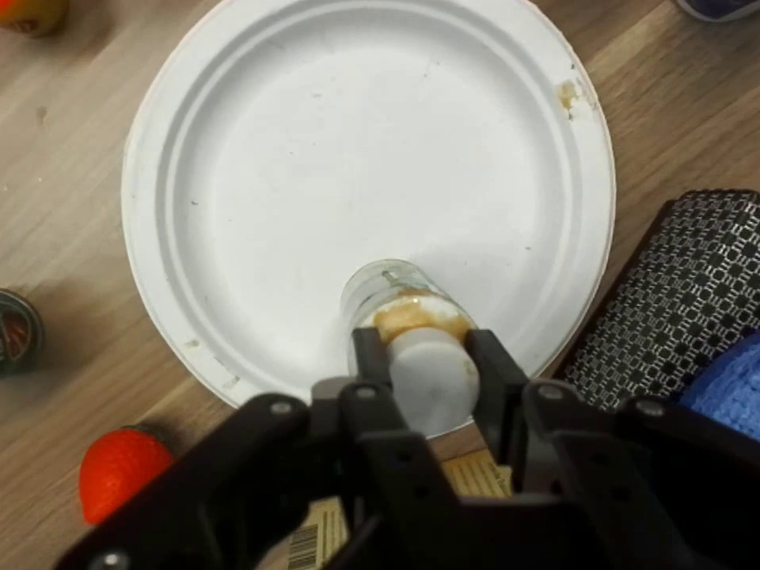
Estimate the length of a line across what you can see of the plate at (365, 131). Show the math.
Physical size ≈ 21.6 cm
Edges: (122, 203), (613, 203)
Size in pixels = 613 − 122 = 491 px
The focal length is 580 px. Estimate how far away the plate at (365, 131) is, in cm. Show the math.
Distance from the camera = focal length × physical size ÷ size in pixels = 580 × 21.6 ÷ 491 = 25.5 cm
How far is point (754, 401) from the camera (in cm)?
19.3
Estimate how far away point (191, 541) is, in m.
0.086
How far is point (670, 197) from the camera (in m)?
0.268
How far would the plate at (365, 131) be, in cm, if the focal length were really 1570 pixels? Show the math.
Distance from the camera = focal length × physical size ÷ size in pixels = 1570 × 21.6 ÷ 491 = 69.1 cm
